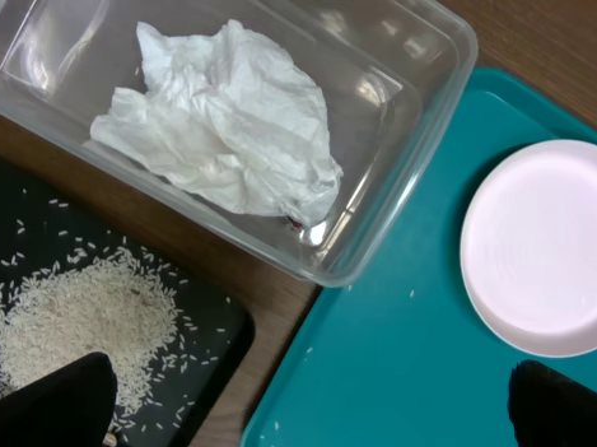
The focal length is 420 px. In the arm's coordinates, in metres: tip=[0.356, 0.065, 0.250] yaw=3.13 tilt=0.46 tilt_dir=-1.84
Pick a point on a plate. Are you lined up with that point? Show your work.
Plate: at (560, 236)
Spot straight below the gripper: (275, 265)
Offset right in the picture ≈ 0.257 m
Offset up in the picture ≈ 0.026 m
Picture right, in the arm's axes = (cos(yaw), sin(yaw)) = (cos(3.13), sin(3.13)) = (-1.000, 0.012)
Picture up, in the arm's axes = (-sin(yaw), cos(yaw)) = (-0.012, -1.000)
Move = offset right * picture right + offset up * picture up = 0.257 * (-1.000, 0.012) + 0.026 * (-0.012, -1.000) = (-0.257, -0.023) m
Goal = tip + move = (0.356, 0.065) + (-0.257, -0.023) = (0.099, 0.042) m
Length of the move = sqrt((-0.257)^2 + (-0.023)^2) = 0.258 m
Lined up (within 0.02 m)? 0.258 >= 0.02, so no
